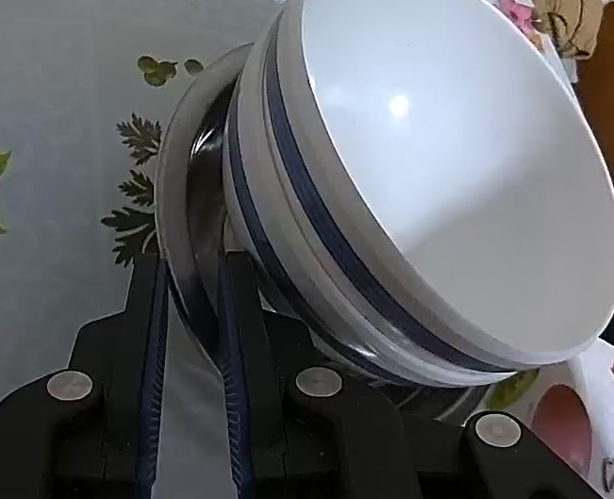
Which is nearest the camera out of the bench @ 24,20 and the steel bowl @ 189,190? The steel bowl
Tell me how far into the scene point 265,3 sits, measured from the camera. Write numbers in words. Twenty-three centimetres
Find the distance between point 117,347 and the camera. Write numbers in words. Nine centimetres
